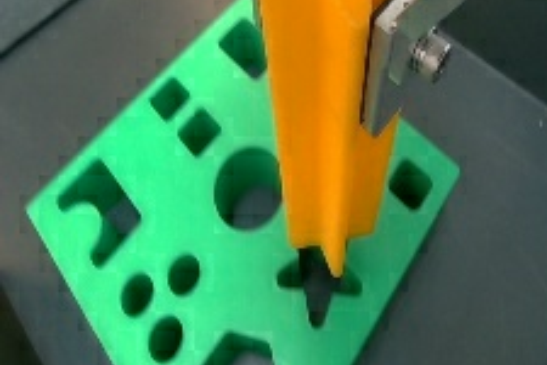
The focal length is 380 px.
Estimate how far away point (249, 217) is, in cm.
31.4
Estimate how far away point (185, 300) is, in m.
0.242
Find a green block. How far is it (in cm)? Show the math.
Position in the image: (144, 229)
Edges: (99, 136), (361, 346)
Span in pixels = √((361 − 99)² + (346 − 136)²) = 336 px
Actual span ≈ 22.7 cm
Distance from the camera = focal length × actual span / span in pixels = 380 × 22.7 / 336 = 25.7 cm
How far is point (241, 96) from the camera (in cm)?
30.8
